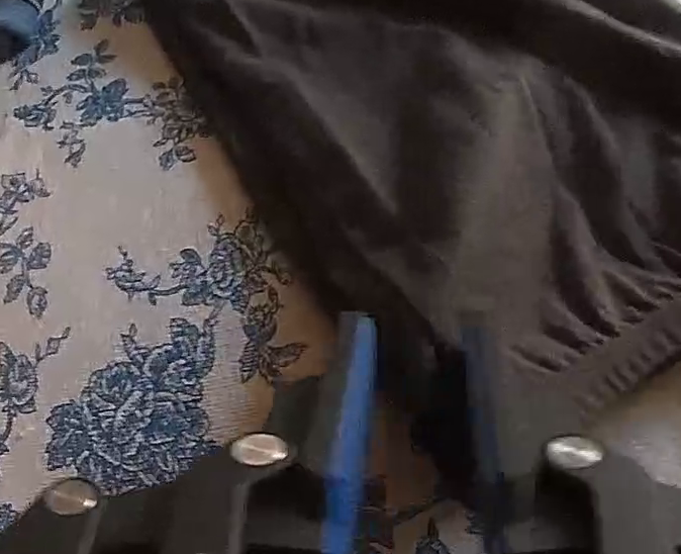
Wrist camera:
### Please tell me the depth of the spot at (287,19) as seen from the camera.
It's roughly 21.3 centimeters from the lens.

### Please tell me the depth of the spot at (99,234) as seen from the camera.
It's roughly 17.8 centimeters from the lens.

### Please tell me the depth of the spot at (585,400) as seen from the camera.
It's roughly 14.6 centimeters from the lens.

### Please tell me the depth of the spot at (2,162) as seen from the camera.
It's roughly 19.1 centimeters from the lens.

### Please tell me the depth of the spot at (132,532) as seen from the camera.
It's roughly 7.4 centimeters from the lens.

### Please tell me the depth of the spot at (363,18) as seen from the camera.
It's roughly 21.6 centimeters from the lens.

